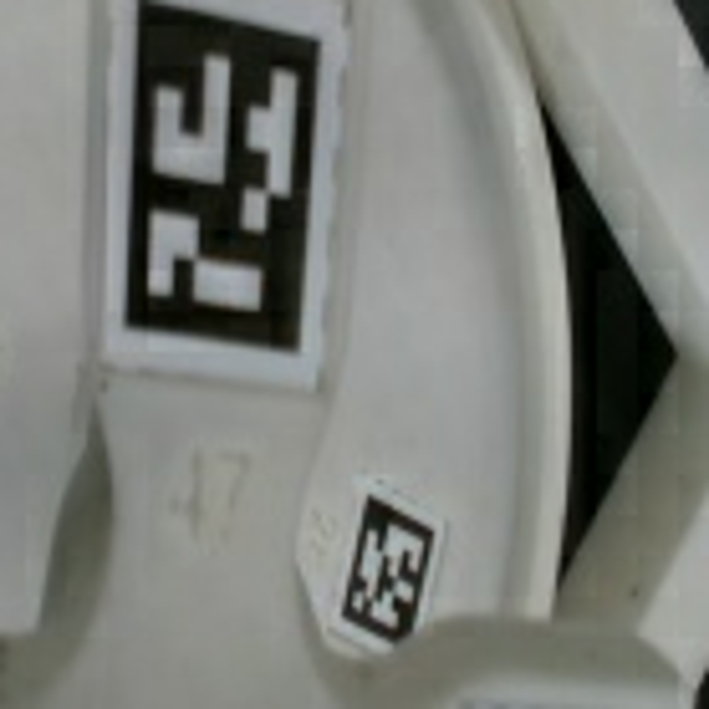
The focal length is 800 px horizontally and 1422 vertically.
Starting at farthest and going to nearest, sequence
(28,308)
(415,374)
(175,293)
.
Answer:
(415,374) > (28,308) > (175,293)

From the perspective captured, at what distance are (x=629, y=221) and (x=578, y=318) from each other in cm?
2.1

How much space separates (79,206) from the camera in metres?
0.184

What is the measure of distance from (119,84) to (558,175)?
15.7 cm

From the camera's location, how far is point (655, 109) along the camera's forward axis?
0.629ft

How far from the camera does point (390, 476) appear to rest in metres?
0.212

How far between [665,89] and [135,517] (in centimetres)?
14.7

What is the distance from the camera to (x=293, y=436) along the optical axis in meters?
0.092

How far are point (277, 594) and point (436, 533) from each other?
12.8cm

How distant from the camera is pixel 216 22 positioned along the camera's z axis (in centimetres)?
8.5

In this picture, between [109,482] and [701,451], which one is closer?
[109,482]

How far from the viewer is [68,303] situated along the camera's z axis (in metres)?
0.186

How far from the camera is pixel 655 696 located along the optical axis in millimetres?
110

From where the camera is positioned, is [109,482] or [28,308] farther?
[28,308]

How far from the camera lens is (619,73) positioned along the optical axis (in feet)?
0.619

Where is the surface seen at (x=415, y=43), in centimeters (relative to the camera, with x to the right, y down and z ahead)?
(1.5, -4.3, 19.9)

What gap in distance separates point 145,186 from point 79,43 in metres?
0.108

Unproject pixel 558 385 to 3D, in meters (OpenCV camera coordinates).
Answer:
(0.051, 0.004, 0.208)

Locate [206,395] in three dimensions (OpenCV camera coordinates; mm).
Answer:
(-17, 3, 89)

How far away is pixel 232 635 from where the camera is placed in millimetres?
92

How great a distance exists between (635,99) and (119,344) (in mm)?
141

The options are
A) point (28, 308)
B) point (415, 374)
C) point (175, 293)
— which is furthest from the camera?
point (415, 374)
